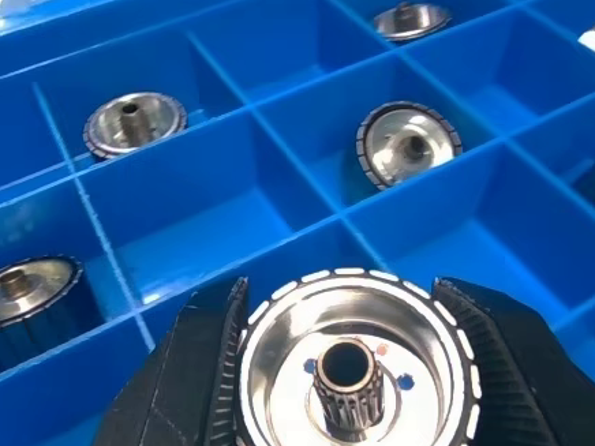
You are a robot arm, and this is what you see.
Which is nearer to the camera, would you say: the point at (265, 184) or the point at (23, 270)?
the point at (23, 270)

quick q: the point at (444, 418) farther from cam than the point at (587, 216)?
nope

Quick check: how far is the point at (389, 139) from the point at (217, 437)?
around 4.8 inches

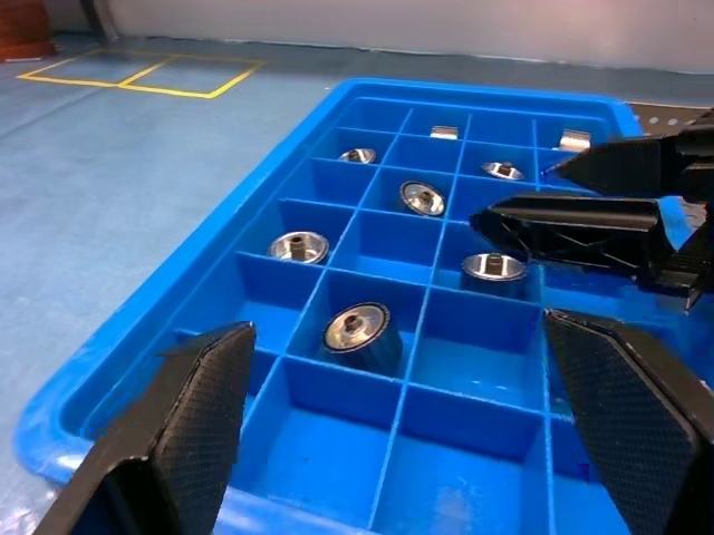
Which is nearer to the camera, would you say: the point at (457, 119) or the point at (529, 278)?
the point at (529, 278)

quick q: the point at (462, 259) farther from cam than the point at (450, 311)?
yep

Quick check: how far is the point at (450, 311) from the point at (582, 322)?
around 4.5 inches

